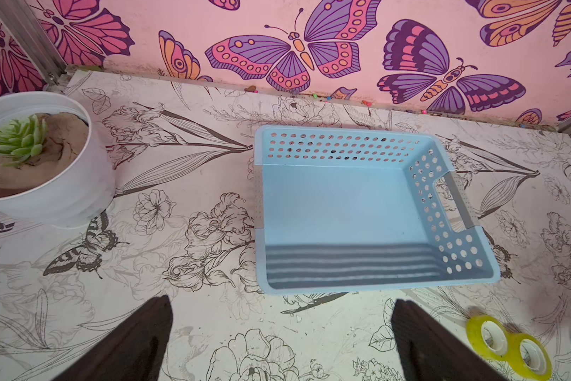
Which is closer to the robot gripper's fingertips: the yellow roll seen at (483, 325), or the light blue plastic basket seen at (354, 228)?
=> The light blue plastic basket
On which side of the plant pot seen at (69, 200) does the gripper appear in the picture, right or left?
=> Right
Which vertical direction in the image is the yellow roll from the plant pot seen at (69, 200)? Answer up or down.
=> Down
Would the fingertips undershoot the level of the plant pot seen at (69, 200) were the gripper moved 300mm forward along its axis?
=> Nope
